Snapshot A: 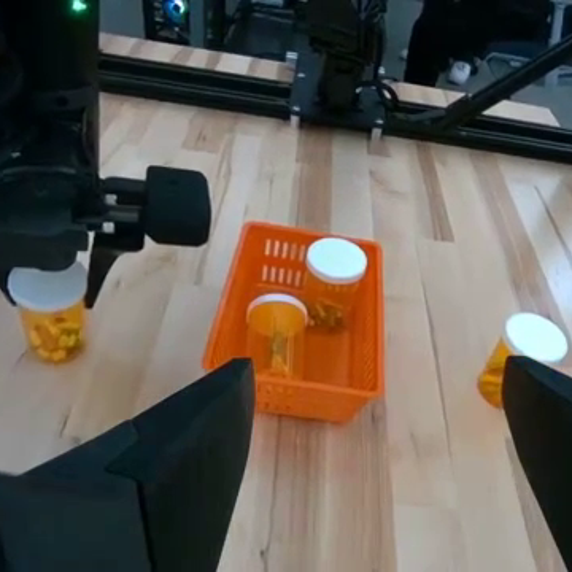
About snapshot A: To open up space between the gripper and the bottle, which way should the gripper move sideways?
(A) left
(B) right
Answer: B
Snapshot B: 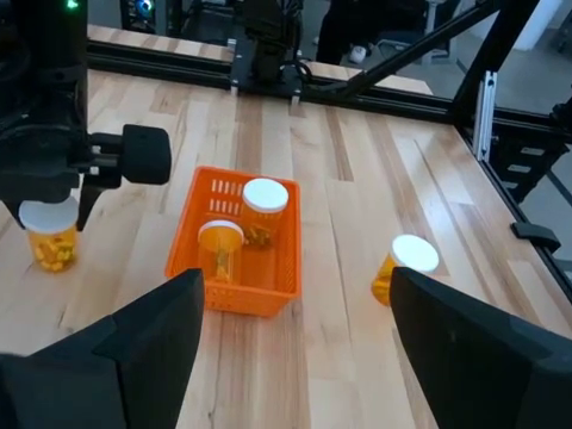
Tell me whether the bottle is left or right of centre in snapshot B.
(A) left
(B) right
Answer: A
